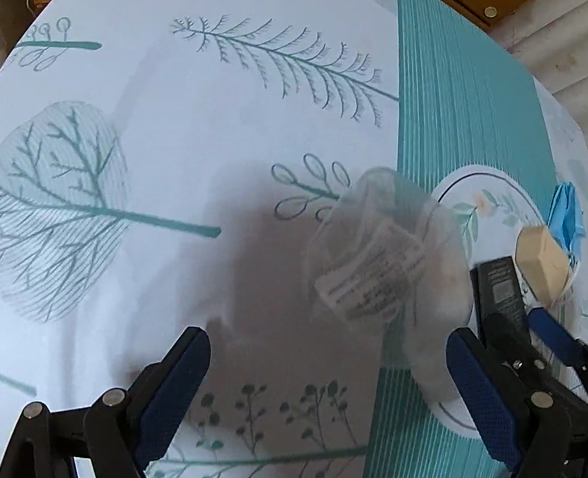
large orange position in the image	not in the image
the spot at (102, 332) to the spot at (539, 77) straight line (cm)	72.7
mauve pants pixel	not visible
